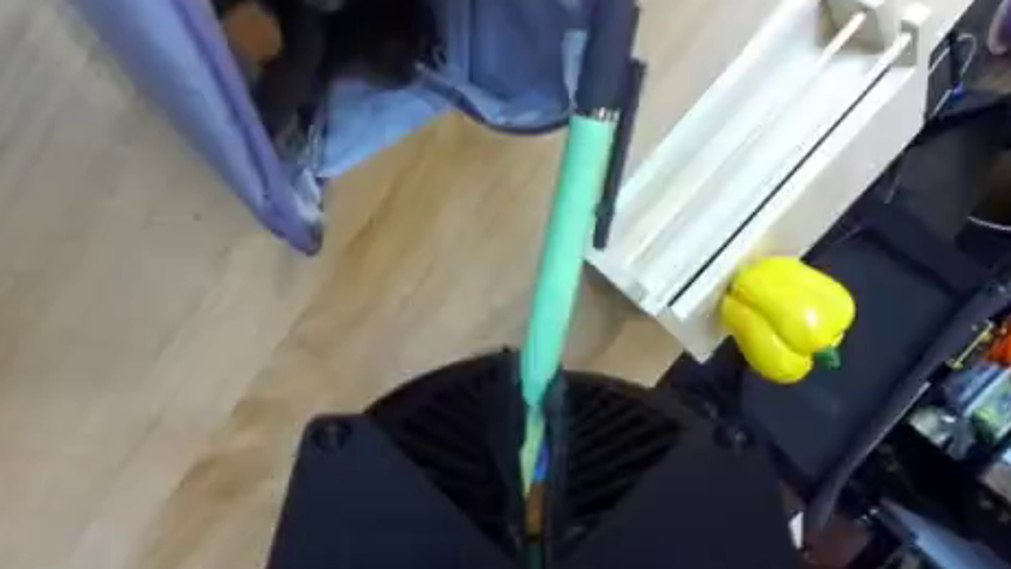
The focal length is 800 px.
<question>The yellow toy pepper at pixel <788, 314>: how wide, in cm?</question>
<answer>about 6.1 centimeters</answer>
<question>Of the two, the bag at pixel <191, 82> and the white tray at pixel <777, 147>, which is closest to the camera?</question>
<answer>the bag</answer>
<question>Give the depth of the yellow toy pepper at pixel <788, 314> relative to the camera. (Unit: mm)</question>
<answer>about 385 millimeters</answer>
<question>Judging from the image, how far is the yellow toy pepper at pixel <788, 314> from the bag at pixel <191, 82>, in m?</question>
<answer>about 0.300 meters</answer>
